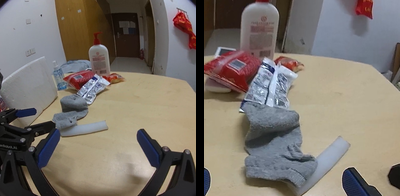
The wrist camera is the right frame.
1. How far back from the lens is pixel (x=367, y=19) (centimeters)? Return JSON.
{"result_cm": 156.5}
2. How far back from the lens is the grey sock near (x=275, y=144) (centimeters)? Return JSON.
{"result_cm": 17.7}
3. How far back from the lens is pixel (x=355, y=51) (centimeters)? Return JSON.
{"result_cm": 179.6}
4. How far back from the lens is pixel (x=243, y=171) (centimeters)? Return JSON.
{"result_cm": 15.1}
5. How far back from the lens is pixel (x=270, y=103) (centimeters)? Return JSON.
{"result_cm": 23.5}
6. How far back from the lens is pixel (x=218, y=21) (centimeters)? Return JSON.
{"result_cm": 311.4}
